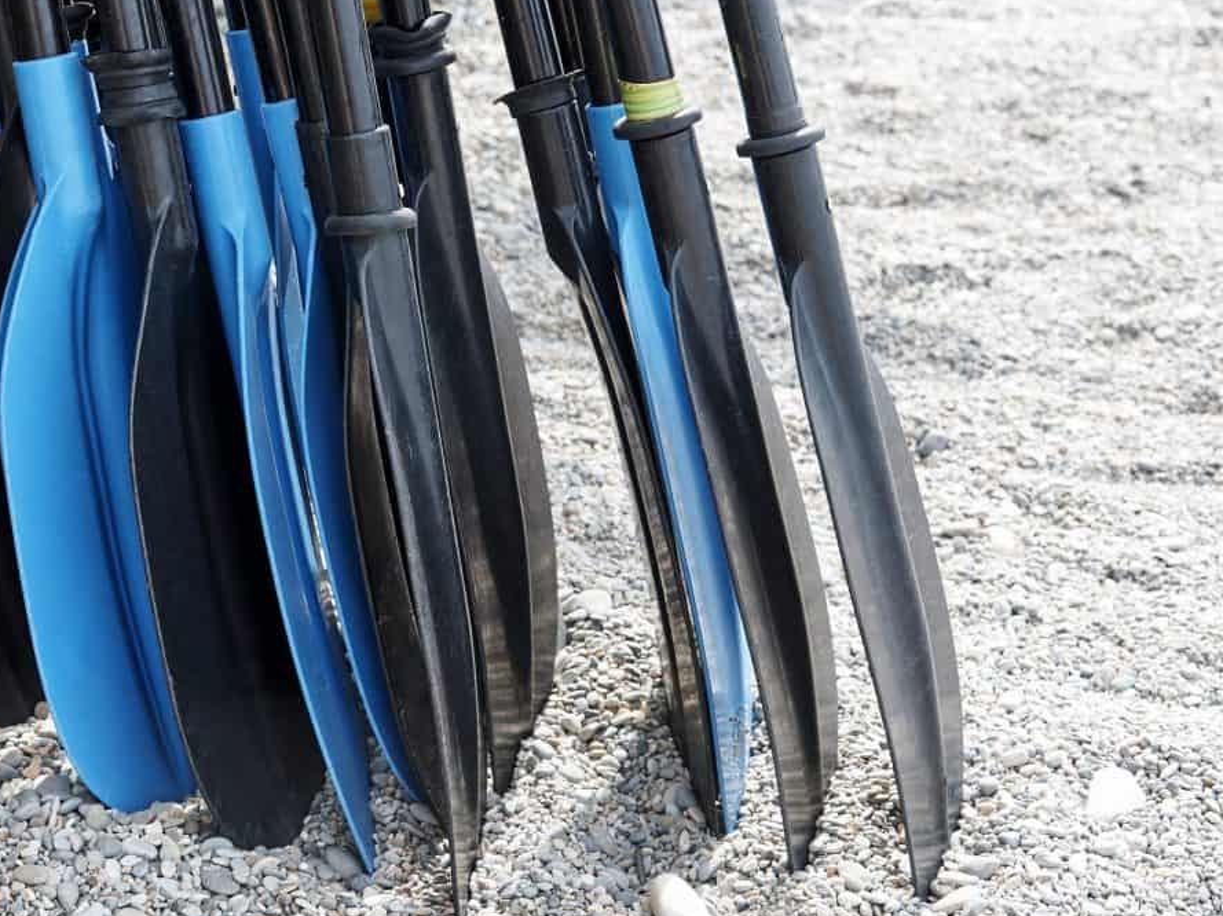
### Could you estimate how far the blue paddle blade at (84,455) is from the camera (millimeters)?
1839 mm, roughly.

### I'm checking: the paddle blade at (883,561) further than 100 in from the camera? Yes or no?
no

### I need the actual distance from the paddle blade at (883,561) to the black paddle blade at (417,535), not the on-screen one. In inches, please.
My estimate is 11.3 in.

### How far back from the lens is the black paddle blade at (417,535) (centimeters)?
Its depth is about 173.1 cm.

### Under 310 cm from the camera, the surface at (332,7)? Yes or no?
yes

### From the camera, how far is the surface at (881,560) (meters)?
About 1.756 m from the camera.

